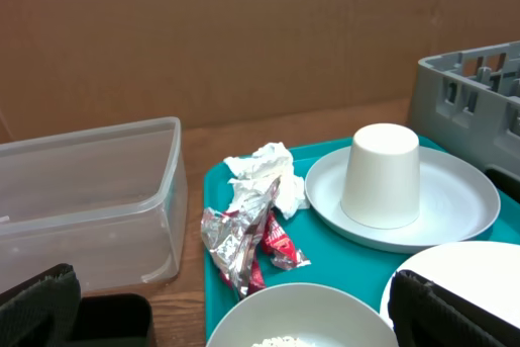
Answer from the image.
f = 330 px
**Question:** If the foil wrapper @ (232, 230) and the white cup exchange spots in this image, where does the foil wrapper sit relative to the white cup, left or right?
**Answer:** right

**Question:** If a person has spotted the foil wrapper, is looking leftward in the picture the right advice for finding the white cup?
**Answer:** no

